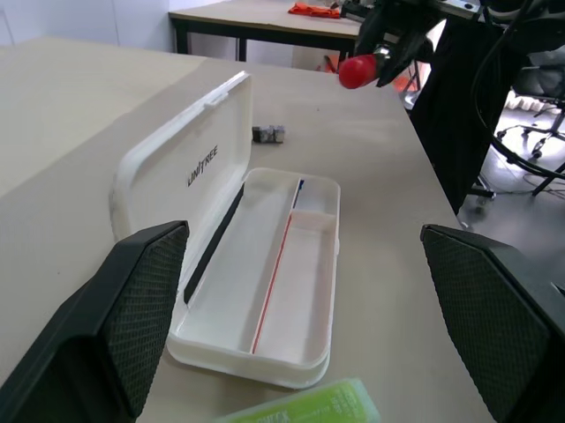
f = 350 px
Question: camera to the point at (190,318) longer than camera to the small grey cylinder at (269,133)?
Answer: No

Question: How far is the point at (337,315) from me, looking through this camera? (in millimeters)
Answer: 208 millimeters

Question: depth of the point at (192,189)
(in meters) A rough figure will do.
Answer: 0.22 meters

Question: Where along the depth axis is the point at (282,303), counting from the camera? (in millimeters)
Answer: 210 millimeters

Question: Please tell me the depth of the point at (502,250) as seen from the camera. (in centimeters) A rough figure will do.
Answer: 7 centimeters

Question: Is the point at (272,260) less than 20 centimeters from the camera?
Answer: No

